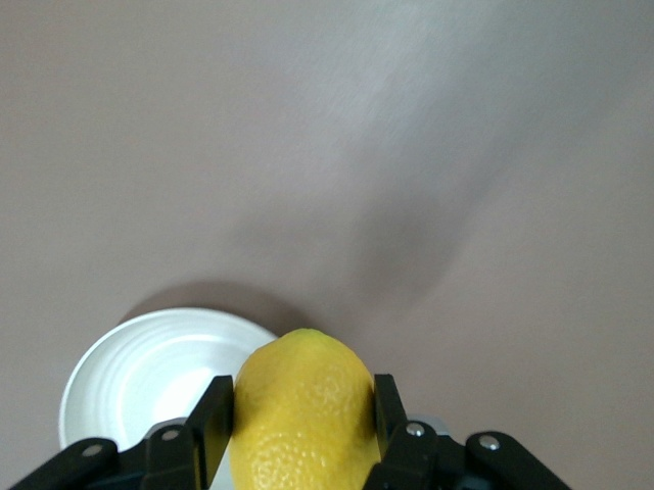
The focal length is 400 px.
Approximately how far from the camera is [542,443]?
307 mm

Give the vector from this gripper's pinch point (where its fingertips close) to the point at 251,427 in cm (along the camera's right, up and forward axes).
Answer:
(-1.7, -0.5, -2.2)

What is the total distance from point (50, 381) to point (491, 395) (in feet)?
1.137

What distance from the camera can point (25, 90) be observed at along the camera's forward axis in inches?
10.83

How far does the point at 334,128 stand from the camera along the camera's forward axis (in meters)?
0.272

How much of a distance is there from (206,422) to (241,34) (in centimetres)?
24.4

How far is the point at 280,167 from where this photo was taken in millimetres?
278

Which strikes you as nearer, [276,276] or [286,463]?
[286,463]

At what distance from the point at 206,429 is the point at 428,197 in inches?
8.30

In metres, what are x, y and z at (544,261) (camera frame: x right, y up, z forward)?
(0.155, -0.011, 0.283)

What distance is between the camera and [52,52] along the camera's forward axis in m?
0.270

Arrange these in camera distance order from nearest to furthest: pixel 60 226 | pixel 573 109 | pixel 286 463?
1. pixel 286 463
2. pixel 573 109
3. pixel 60 226

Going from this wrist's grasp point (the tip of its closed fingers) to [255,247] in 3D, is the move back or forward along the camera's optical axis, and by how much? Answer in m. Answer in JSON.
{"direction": "forward", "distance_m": 0.125}

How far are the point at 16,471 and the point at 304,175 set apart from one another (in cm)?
34.2

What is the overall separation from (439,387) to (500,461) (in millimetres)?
216

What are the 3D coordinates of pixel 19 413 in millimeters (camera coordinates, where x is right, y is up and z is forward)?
(-251, -136, 318)

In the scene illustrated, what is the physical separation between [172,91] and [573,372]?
0.358m

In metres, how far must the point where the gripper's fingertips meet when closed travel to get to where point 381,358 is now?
0.147

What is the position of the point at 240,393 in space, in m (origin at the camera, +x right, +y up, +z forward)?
(-0.034, -0.057, 0.152)

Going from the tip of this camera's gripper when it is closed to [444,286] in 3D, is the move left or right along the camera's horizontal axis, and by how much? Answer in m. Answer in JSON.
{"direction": "right", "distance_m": 0.094}

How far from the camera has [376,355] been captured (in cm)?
29.9

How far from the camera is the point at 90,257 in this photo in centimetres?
29.4

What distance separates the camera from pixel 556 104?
26.4 cm

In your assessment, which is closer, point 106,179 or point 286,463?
point 286,463

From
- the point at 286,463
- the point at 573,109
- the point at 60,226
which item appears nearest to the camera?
the point at 286,463

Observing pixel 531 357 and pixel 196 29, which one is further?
pixel 531 357

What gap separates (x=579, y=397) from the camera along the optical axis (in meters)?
0.300
